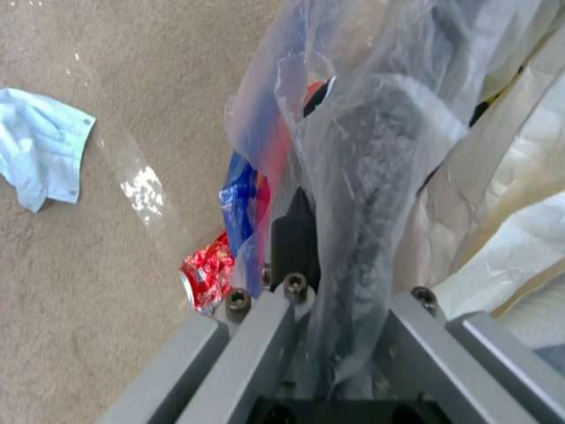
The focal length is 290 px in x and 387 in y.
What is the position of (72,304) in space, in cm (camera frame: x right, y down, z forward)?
(-26.3, 8.9, 35.6)

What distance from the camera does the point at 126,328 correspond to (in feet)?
1.213

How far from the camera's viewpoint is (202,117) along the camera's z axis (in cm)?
39.7

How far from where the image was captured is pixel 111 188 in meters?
0.369

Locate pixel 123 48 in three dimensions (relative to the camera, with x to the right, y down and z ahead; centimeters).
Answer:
(-20.9, -16.1, 37.6)

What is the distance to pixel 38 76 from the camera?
0.353m

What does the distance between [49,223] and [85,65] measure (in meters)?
0.156

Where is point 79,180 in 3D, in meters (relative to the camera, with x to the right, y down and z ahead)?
(-0.256, -0.029, 0.360)

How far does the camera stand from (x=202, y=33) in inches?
15.75

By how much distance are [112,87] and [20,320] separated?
241 millimetres

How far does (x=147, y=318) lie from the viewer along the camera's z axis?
0.376m

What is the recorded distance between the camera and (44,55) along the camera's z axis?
35.5 centimetres

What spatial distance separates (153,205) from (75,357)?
170 millimetres

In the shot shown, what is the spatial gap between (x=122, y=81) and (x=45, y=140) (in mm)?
104

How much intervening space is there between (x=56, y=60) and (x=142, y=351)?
298mm

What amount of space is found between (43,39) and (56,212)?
6.45 inches

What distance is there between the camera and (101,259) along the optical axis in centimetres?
36.5

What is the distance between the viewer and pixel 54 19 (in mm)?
358
